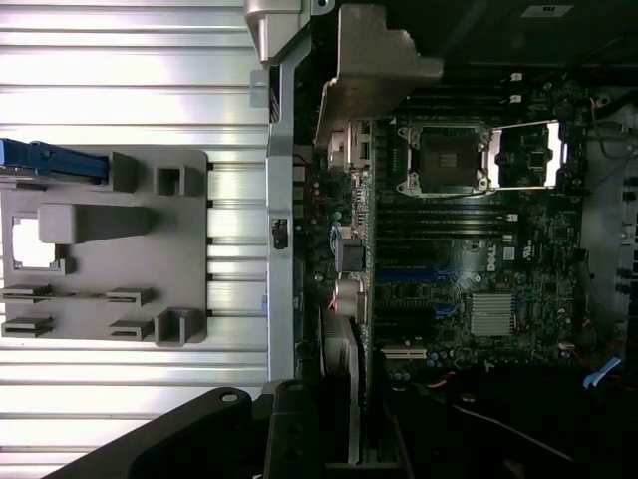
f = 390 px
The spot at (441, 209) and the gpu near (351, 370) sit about 30.9 cm from each other.
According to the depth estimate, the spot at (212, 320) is 42.9 cm from the camera.
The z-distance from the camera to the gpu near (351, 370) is 12.2 cm.
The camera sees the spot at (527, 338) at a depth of 41.2 cm.
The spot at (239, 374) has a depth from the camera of 43.2 cm.
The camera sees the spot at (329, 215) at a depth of 39.9 cm.
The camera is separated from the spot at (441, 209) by 39.8 cm.
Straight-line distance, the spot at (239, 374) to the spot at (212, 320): 6.7 cm.
